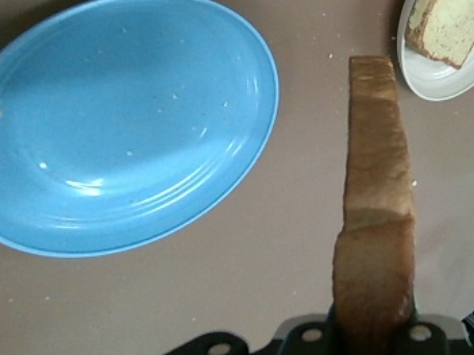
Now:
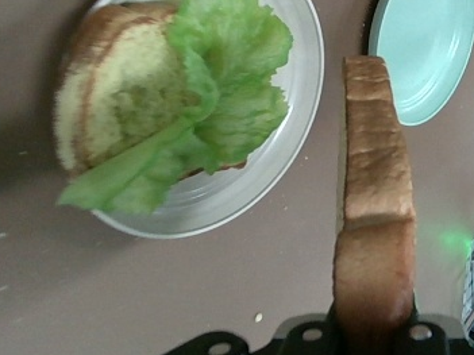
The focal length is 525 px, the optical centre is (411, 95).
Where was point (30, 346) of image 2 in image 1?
[331, 131]
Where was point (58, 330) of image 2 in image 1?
[343, 128]
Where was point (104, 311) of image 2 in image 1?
hidden
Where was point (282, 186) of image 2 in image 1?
[460, 96]
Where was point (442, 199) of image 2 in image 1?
out of view
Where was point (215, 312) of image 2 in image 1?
hidden
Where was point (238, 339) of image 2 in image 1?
on the gripper
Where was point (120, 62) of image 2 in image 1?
out of view
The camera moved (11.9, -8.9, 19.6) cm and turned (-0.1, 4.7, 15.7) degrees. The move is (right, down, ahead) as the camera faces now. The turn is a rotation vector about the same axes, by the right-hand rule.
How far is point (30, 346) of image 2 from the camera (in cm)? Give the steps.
Match in image 1: (331, 131)
Lens distortion: small
Corrected for the turn = (331, 131) rotated by (0.1, -4.7, -15.7) degrees = (300, 157)
Shift in x = 300 - 30 = 270 px
Pixels from centre = 300 - 411 = -111 px
Depth = (focal length * move right - pixels from centre * move ahead) / shift = (525 * 11.9 - (-111) * 19.6) / 270 = (6247.5 - (-2175.6)) / 270 = 8423.1 / 270 = 31.2 cm
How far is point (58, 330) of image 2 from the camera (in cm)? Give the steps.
Match in image 1: (343, 128)
Lens distortion: small
Corrected for the turn = (343, 128) rotated by (0.1, -4.7, -15.7) degrees = (311, 151)
Shift in x = 311 - 58 = 253 px
Pixels from centre = 311 - 411 = -100 px
Depth = (focal length * move right - pixels from centre * move ahead) / shift = (525 * 11.9 - (-100) * 19.6) / 253 = (6247.5 - (-1960)) / 253 = 8207.5 / 253 = 32.4 cm
